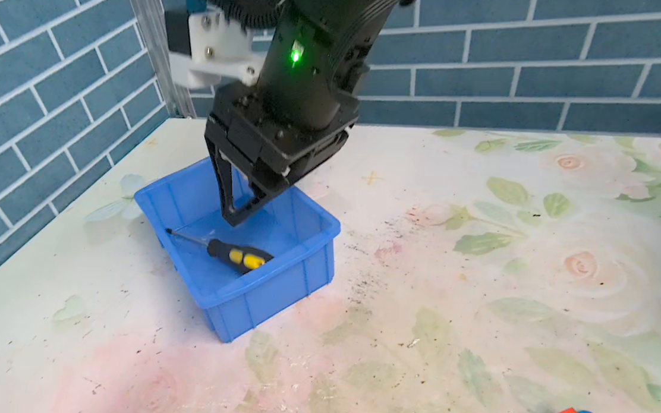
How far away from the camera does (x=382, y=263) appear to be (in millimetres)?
383

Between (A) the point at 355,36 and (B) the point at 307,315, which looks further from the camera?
(B) the point at 307,315

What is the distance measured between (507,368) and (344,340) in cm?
11.9

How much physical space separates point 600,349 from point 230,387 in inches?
10.75

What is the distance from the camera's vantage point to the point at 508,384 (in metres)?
0.280

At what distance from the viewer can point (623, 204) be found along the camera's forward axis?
0.421 metres

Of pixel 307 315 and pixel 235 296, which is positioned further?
pixel 307 315

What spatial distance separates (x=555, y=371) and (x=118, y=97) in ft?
2.198

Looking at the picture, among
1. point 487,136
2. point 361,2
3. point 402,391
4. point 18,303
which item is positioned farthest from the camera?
point 487,136

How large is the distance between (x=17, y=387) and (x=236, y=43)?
0.320 meters

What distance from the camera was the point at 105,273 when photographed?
399mm

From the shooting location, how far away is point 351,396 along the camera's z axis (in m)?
0.280

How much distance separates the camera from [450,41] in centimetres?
56.1

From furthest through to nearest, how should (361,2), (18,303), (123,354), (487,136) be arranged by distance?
(487,136) → (18,303) → (123,354) → (361,2)

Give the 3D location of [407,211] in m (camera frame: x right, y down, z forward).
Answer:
(0.079, 0.008, 0.441)

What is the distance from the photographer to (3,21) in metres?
0.474

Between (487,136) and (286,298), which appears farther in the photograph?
(487,136)

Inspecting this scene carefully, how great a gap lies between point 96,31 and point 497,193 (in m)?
0.590

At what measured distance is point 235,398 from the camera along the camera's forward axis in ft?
0.927

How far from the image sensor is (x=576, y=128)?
56.1cm

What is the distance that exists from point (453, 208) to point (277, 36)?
0.859ft

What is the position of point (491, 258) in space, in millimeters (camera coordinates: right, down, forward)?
(143, 47, 377)

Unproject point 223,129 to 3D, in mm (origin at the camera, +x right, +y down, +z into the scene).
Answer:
(-73, -46, 272)
